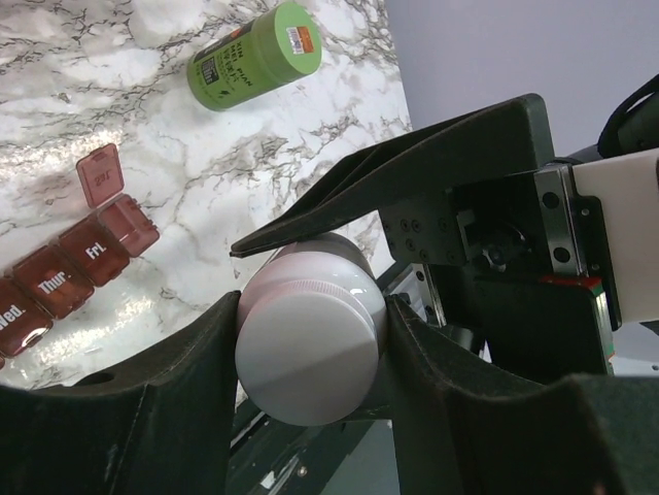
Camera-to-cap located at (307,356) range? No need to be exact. Around 106 mm
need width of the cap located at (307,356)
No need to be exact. Around 38 mm
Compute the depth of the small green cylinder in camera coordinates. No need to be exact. Around 274 mm
